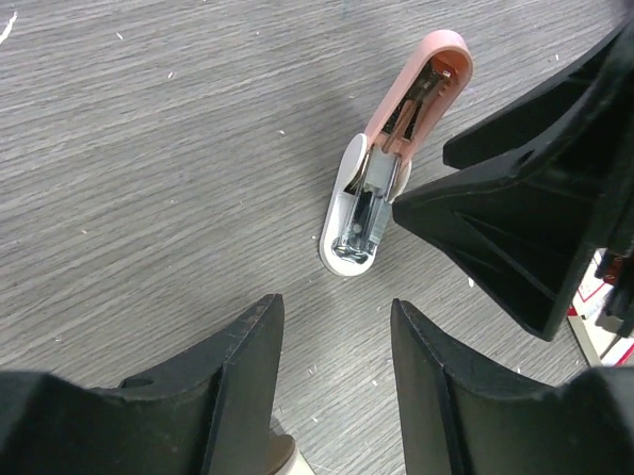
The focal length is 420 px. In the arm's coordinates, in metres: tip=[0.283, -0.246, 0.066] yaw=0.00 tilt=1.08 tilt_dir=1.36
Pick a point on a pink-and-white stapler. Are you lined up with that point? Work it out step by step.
Pink-and-white stapler: at (388, 161)
Going straight down, the gripper lands at: (294, 309)
Offset right in the image ≈ 0.036 m
Offset up in the image ≈ 0.070 m
Image right, in the arm's axes = (cos(yaw), sin(yaw)) = (cos(0.00), sin(0.00)) = (1.000, 0.000)
Image up, in the arm's axes = (-sin(yaw), cos(yaw)) = (0.000, 1.000)
Move = offset right * image right + offset up * image up = 0.036 * (1.000, 0.000) + 0.070 * (0.000, 1.000) = (0.036, 0.070) m
Goal = tip + move = (0.283, -0.246) + (0.036, 0.070) = (0.319, -0.176) m
Distance to move = sqrt(0.036^2 + 0.070^2) = 0.079 m
Lined up (within 0.02 m)? 0.079 >= 0.02, so no
